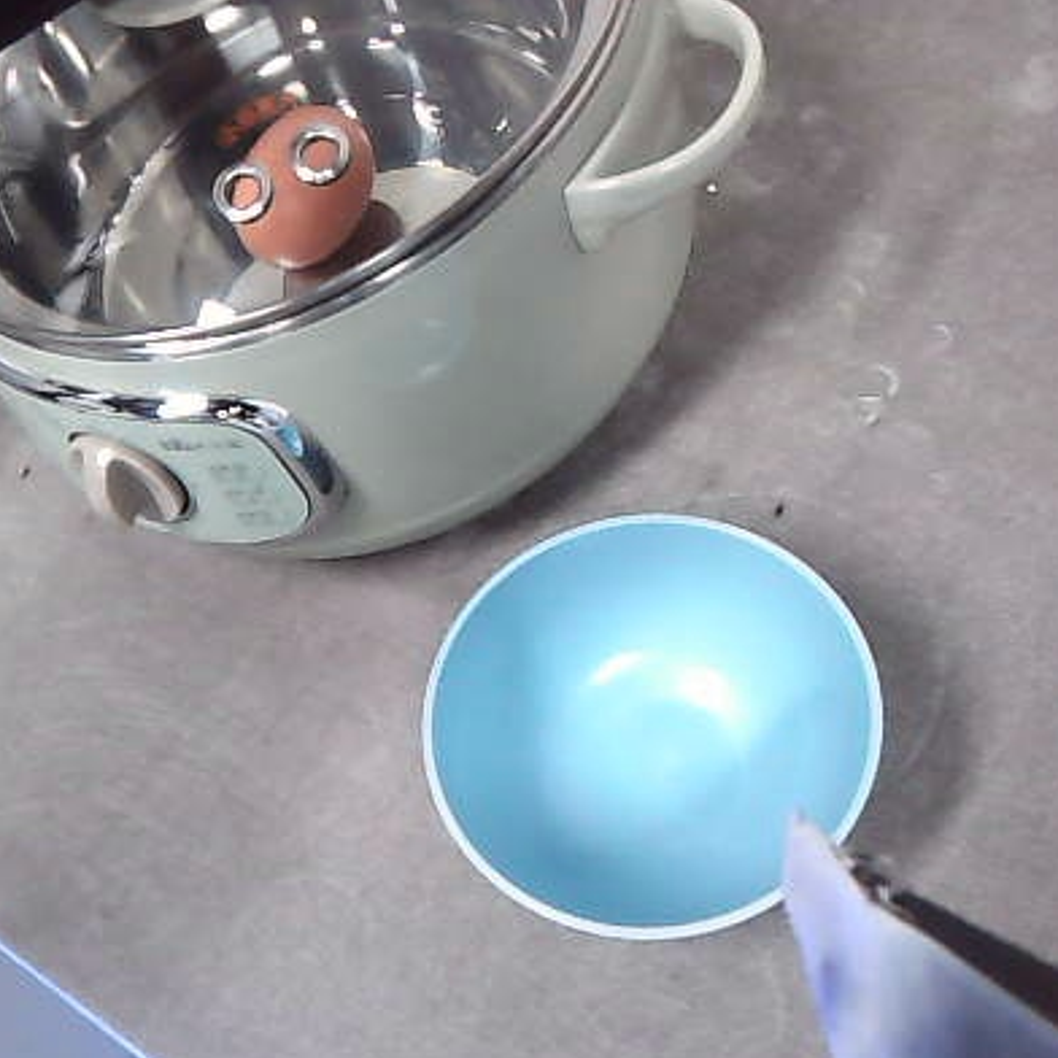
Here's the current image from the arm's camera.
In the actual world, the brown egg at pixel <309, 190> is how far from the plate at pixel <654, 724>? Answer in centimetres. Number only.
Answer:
21
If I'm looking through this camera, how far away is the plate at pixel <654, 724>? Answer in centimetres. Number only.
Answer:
37
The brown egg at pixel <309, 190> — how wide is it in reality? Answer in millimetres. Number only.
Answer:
55
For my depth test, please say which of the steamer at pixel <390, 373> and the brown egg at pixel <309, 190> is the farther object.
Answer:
brown egg
